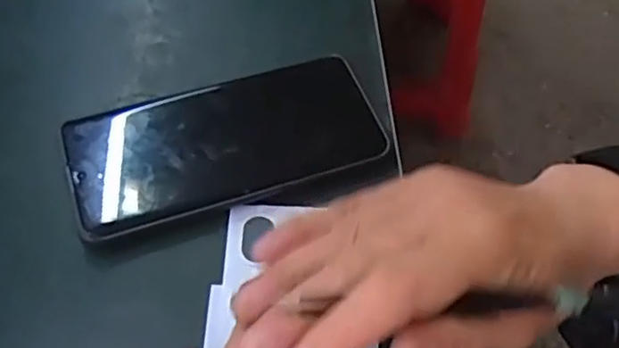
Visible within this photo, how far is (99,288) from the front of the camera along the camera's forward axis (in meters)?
0.305

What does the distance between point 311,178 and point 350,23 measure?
117 mm

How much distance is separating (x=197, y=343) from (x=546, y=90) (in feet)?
3.705

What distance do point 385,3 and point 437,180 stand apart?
1091 mm

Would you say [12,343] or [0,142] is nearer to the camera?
[12,343]

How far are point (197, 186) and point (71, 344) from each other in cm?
9.3

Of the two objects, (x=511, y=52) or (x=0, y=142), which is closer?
(x=0, y=142)

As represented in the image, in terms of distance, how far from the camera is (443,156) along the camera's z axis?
4.074 ft

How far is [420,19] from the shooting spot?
1.297m

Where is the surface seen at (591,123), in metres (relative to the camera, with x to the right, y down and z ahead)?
(0.533, -0.095, 1.242)

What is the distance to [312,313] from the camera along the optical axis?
22.9 centimetres

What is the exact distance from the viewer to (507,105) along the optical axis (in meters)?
1.261

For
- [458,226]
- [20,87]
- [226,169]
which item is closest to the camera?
[458,226]

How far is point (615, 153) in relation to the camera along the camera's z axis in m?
0.309

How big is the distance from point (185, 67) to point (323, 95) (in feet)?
0.274

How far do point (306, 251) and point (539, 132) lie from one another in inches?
41.43

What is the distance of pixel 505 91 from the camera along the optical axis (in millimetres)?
1277

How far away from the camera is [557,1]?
144.9 centimetres

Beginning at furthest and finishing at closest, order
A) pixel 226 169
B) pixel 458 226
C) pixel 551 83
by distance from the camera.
pixel 551 83
pixel 226 169
pixel 458 226

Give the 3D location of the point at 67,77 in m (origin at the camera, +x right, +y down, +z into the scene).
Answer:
(-0.139, -0.056, 0.378)

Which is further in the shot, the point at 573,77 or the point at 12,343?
the point at 573,77

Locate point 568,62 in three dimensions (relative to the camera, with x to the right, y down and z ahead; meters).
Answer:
(0.516, -0.221, 1.311)

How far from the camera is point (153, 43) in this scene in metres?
0.392
